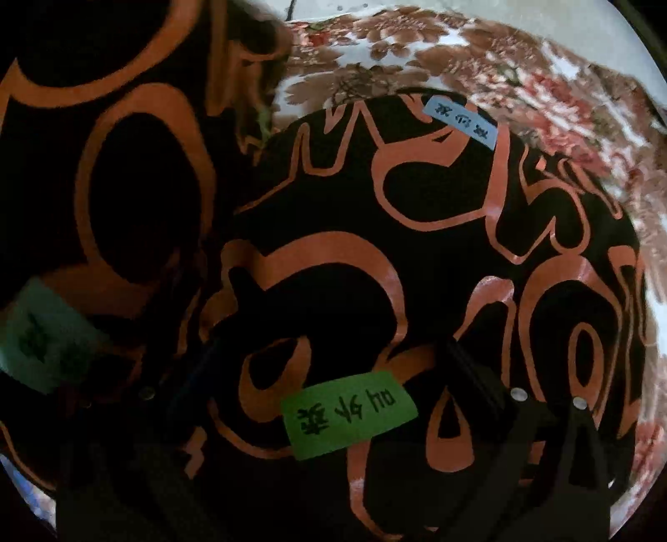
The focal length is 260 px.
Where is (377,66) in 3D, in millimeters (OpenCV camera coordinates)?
(72, -331, 317)

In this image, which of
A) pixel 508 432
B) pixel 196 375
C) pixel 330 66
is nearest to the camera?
pixel 508 432

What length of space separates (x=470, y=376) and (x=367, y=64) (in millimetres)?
453

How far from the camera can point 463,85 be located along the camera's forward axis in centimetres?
26.6

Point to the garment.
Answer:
(417, 258)

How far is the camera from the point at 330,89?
29.0cm

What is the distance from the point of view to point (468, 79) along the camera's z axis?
0.28 m

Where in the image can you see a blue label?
(461, 120)

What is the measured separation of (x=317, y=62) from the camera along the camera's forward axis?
0.35m

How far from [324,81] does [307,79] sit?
0.03 meters

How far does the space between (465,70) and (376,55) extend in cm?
15.6

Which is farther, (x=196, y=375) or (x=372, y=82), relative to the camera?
(x=372, y=82)

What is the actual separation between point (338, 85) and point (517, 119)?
252 mm

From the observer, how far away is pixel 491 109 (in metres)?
0.23

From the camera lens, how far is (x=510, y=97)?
0.819 feet

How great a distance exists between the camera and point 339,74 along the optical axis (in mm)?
316

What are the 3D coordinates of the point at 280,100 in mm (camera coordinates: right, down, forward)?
(-72, -231, 290)

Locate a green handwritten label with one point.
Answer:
(348, 414)

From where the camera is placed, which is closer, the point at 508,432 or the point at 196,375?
the point at 508,432

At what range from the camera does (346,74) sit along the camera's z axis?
1.029 feet
